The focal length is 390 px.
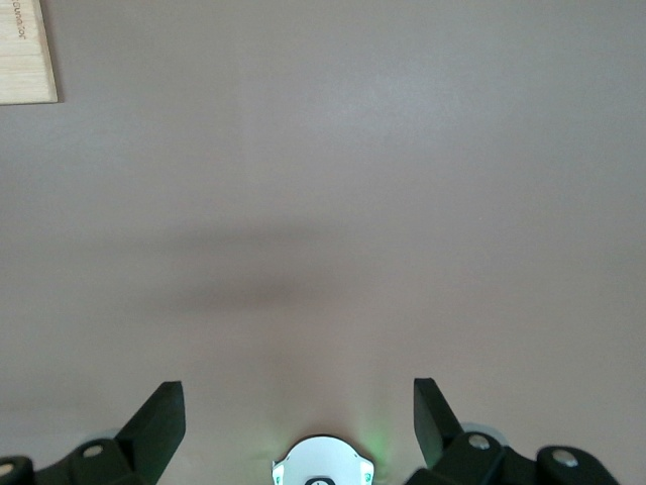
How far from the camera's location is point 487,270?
0.64 meters

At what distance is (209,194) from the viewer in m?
0.62

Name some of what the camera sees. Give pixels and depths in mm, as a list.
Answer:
- cutting board (25, 51): 562 mm

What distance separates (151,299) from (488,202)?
22.65 inches

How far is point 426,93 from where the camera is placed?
0.58 m

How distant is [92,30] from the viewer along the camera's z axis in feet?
1.85

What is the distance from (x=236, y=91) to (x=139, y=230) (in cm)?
27.2

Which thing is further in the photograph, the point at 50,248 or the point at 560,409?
the point at 560,409

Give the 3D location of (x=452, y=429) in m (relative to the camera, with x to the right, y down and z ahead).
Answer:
(0.037, 0.055, 0.114)

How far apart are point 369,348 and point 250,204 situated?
1.036 ft

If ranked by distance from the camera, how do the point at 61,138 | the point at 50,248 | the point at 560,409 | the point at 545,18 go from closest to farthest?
the point at 545,18, the point at 61,138, the point at 50,248, the point at 560,409

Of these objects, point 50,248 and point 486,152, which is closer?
point 486,152

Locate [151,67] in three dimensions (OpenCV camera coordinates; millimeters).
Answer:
(-258, -262, 575)

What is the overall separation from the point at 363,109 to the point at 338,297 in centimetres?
30.1

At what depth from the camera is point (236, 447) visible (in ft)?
2.38

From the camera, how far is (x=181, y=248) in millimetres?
638

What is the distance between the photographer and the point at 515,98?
0.58m

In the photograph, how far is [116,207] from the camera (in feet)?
2.05
